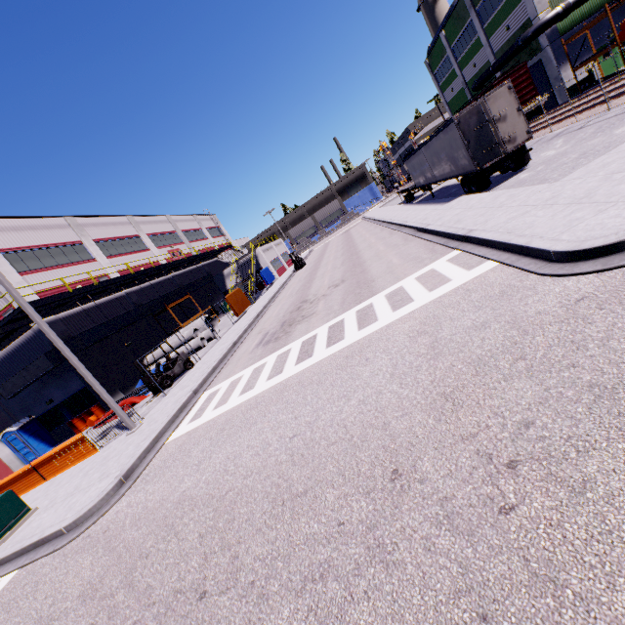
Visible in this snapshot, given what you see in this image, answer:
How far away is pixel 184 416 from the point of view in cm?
1087

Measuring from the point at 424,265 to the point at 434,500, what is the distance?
8.42m

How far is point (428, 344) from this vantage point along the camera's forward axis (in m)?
5.89

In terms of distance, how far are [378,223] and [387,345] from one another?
27.2 meters

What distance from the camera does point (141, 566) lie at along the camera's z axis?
497cm

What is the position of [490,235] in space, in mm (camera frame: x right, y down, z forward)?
(4714, -2028, 8266)

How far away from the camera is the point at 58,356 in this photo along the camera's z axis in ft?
65.5

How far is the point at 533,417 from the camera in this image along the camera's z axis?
11.0 ft

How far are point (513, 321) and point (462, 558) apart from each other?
3631 millimetres

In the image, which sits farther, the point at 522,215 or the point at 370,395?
the point at 522,215

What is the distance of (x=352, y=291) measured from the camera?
13.0 m

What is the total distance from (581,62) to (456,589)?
3926 centimetres

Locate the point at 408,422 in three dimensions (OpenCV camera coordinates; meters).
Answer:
(1.34, 1.54, 4.37)

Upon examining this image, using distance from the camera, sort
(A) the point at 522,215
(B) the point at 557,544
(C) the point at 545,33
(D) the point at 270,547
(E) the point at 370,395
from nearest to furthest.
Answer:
(B) the point at 557,544, (D) the point at 270,547, (E) the point at 370,395, (A) the point at 522,215, (C) the point at 545,33

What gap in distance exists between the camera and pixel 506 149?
49.0 ft

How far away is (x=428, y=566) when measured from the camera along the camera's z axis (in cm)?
269

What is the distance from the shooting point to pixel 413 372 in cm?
535

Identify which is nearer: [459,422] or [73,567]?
[459,422]

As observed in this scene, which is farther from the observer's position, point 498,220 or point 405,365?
point 498,220

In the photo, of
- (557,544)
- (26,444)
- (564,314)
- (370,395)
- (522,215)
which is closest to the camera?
(557,544)

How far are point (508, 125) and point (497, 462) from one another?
17.0 m

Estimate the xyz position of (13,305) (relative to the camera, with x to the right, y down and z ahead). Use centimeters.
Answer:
(-1925, -47, 2009)

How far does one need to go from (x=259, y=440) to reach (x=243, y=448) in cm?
40
